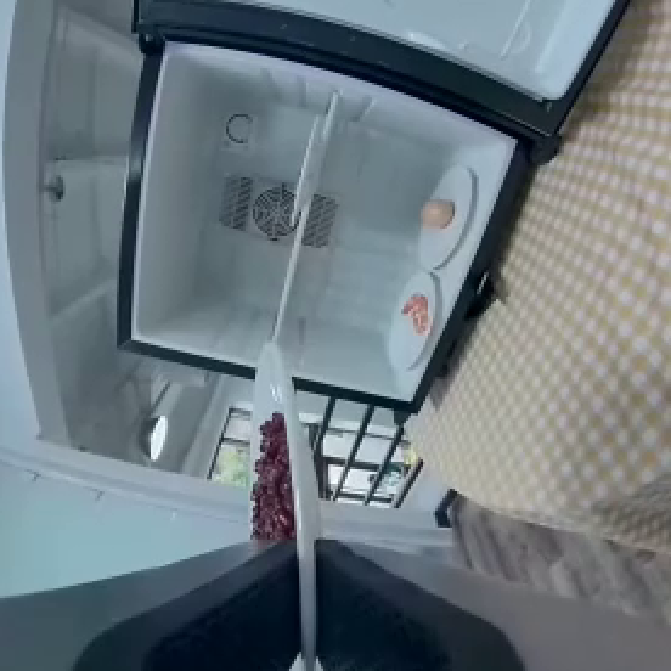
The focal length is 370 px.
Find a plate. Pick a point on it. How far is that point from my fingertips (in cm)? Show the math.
Where the fingertips would meet: at (286, 540), depth: about 10.7 cm
Plate: at (416, 317), depth: about 53.7 cm
Ahead = object depth - fingertip depth = 53.7 - 10.7 = 43.0 cm
Right of the fingertips: about 16.8 cm
Down from the fingertips: about -12.8 cm
Straight-line distance = sqrt(ahead^2 + right^2 + down^2) = sqrt(43.0^2 + 16.8^2 + (-12.8)^2) = 47.9 cm
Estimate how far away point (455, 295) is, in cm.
46.0
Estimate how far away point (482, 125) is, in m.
0.348
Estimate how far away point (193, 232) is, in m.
0.586
